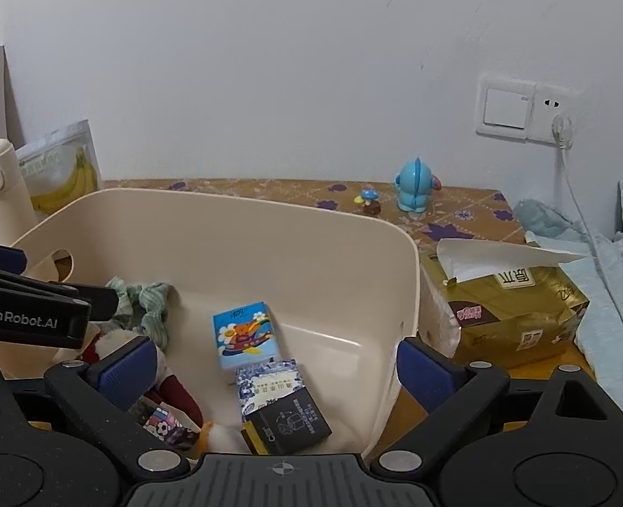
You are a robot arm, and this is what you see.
depth diff the banana-chip bag at x=65, y=174 - the blue-and-white patterned box at x=270, y=385: 151 mm
nearer to lens (the beige plastic bin at x=265, y=240 / the black box at x=289, y=426): the black box
Euclidean the beige plastic bin at x=265, y=240–the green checked scrunchie at x=144, y=300: 121 mm
depth at the gold tissue pack at x=511, y=306: 279 mm
the green checked scrunchie at x=144, y=300 distance from viewpoint: 334 mm
the blue tissue pack at x=245, y=336 depth (from camera): 313 mm
